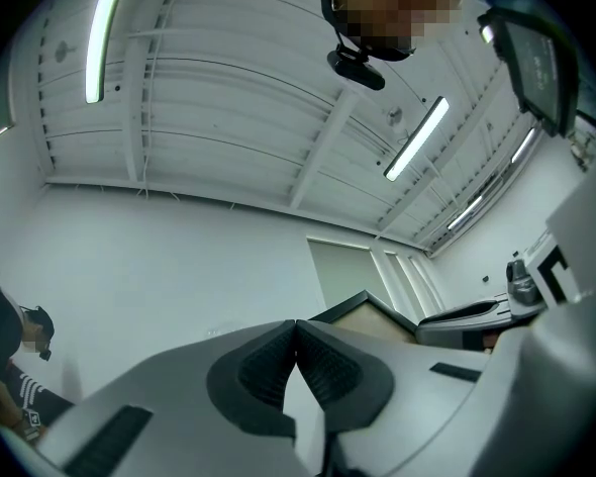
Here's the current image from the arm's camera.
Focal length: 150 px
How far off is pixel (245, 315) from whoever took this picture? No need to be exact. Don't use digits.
one hundred four centimetres
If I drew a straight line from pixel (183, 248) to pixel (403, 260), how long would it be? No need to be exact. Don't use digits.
three hundred eighty-two centimetres
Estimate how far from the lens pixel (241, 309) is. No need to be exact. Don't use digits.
one hundred five centimetres
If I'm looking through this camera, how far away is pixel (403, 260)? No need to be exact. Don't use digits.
two hundred ninety-seven centimetres
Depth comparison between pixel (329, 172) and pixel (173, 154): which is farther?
pixel (329, 172)
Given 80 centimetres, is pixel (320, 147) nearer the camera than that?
no
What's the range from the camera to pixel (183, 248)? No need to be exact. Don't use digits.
one hundred fourteen centimetres
